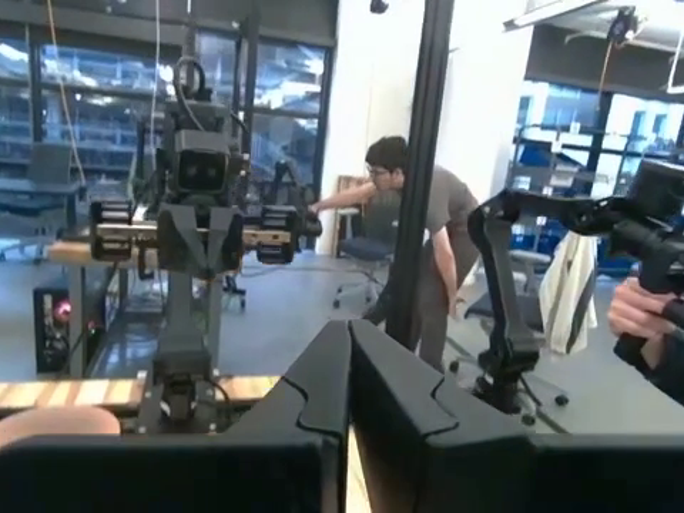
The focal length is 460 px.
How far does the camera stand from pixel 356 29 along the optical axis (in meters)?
4.478

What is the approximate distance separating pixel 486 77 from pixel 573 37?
1505 mm

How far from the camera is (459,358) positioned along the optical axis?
307.7 cm

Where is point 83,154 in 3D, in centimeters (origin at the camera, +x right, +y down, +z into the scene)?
(-244.3, -96.1, 418.5)

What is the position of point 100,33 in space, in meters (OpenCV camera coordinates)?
(-2.227, -2.055, 4.095)

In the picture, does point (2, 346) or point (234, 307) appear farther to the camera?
point (234, 307)

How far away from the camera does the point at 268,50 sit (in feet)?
14.830

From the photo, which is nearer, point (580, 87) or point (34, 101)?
point (34, 101)

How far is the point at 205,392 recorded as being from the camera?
790 millimetres

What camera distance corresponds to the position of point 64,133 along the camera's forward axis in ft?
13.583

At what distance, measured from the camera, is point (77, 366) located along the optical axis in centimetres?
221.3

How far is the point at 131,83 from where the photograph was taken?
4.237 meters

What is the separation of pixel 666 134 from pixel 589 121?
0.847 m

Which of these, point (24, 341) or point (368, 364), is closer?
point (368, 364)

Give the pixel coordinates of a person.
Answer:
[458, 217]

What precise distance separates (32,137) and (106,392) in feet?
14.023

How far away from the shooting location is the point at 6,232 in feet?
13.179

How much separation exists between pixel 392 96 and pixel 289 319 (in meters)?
2.476
